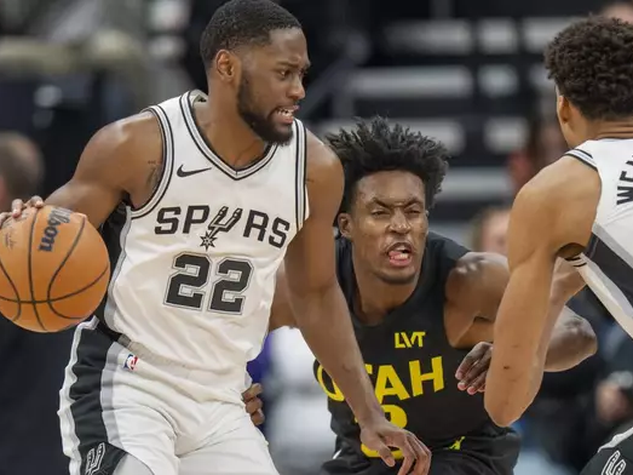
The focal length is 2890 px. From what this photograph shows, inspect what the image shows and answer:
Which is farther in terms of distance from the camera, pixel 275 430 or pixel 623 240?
pixel 275 430

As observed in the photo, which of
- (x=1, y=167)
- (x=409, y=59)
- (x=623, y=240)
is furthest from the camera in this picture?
(x=409, y=59)

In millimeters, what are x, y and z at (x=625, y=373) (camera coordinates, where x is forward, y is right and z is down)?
(15808, 1689, 745)

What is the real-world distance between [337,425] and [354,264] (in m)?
0.66

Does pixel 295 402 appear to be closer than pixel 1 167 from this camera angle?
No

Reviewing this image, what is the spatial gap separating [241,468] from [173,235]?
2.78 ft

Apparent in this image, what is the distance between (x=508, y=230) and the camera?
31.0 ft

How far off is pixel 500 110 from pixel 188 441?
11.9 metres

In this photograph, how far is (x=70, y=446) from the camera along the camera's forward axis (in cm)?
1009

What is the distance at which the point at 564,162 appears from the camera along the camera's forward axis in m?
9.16

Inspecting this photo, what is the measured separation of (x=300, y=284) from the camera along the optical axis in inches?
430

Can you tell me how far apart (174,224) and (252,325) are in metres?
0.57

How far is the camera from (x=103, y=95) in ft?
64.9

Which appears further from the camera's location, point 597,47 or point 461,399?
point 461,399

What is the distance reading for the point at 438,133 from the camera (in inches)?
861

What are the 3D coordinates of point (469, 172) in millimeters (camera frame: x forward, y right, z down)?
(21950, 1159, -492)

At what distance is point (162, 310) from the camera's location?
33.4 ft

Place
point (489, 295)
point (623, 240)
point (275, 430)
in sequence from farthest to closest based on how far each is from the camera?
point (275, 430) > point (489, 295) > point (623, 240)

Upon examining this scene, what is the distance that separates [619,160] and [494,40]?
13.2 m

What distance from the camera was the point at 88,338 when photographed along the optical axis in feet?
34.5

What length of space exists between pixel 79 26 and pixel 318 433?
5146 millimetres

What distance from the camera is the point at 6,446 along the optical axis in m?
14.5

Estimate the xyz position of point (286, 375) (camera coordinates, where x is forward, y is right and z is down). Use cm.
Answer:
(2016, -21, 96)
